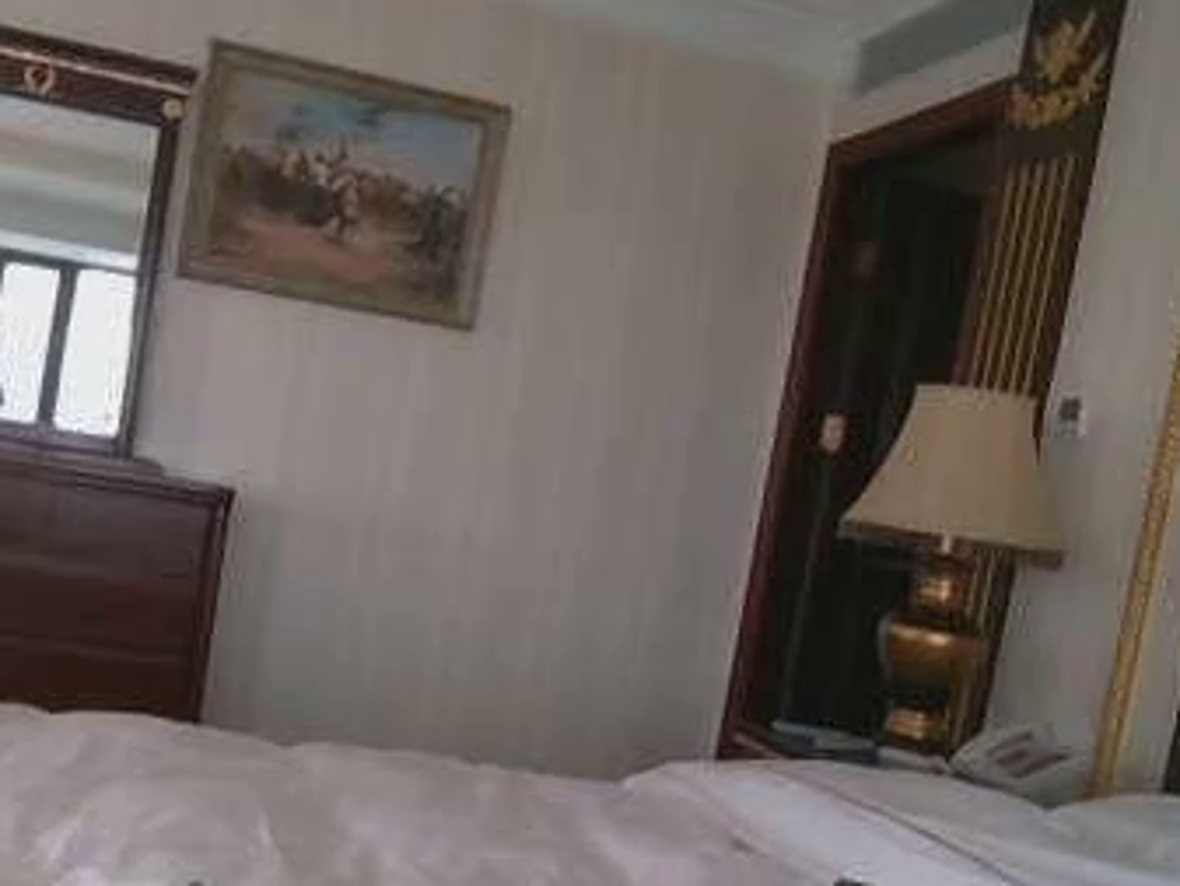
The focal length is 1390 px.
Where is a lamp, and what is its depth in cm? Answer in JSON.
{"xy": [957, 492], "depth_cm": 260.5}
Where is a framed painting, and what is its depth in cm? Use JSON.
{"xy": [344, 190], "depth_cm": 359.8}
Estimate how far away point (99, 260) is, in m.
3.446
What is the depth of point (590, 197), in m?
3.772
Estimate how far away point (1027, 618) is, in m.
2.828
